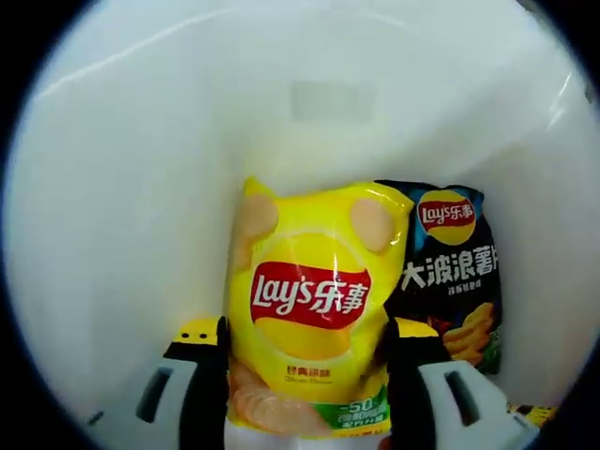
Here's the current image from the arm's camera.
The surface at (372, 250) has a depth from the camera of 10.5 cm.
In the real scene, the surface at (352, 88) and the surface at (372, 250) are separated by 9.3 cm, point to point.
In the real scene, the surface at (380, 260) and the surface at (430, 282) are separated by 4.6 cm, point to point.
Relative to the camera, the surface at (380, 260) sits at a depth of 10.5 cm.
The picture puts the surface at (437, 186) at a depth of 15.4 cm.
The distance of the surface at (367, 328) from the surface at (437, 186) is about 14.5 cm.
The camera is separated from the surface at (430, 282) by 11.0 cm.
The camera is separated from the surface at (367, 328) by 8.4 cm.
